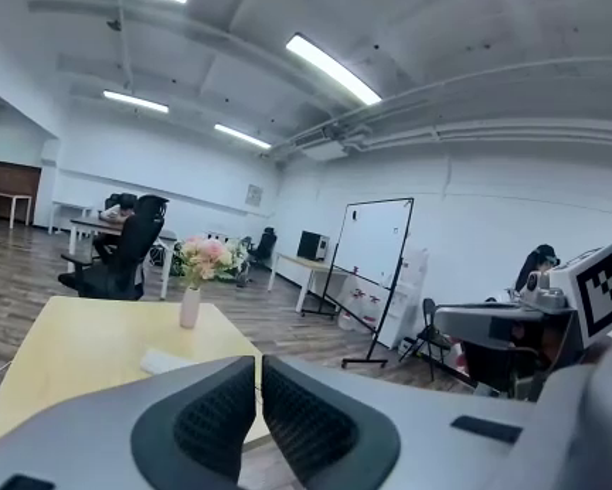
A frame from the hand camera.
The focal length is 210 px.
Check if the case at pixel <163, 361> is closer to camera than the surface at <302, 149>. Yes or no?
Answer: Yes
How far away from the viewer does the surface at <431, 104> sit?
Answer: It's 283.3 cm away.
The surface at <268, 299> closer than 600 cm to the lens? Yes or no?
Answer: Yes
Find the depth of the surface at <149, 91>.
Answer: The camera is 292.3 cm from the surface at <149, 91>.
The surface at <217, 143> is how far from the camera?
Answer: Roughly 505.6 cm from the viewpoint.
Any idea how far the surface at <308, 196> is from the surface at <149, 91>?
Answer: Best guess: 420.7 cm.
